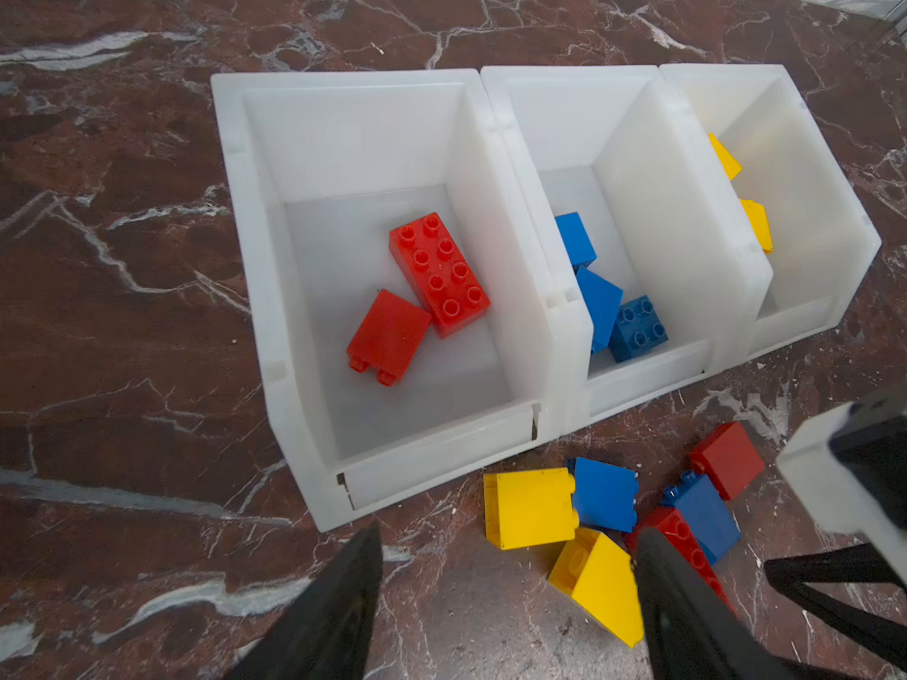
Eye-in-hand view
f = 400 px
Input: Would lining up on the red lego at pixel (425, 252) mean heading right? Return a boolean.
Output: False
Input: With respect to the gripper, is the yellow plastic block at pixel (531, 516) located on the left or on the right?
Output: right
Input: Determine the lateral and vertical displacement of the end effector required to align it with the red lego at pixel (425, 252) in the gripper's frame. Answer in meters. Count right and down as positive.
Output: -0.044, -0.021
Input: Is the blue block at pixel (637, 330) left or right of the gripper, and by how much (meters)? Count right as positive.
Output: 0.085
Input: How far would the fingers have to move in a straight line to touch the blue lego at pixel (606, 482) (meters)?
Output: 0.148
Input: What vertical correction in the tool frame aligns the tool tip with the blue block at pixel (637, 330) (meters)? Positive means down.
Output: 0.029
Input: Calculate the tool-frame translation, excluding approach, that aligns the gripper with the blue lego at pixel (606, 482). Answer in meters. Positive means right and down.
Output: 0.058, 0.089
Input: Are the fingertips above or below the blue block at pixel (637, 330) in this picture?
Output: Below
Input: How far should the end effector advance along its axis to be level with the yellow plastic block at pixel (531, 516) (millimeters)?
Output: 73
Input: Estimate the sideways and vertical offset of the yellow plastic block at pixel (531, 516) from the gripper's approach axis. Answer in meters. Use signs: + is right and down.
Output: 0.013, 0.078
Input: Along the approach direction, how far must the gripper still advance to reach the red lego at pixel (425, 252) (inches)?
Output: 6.3
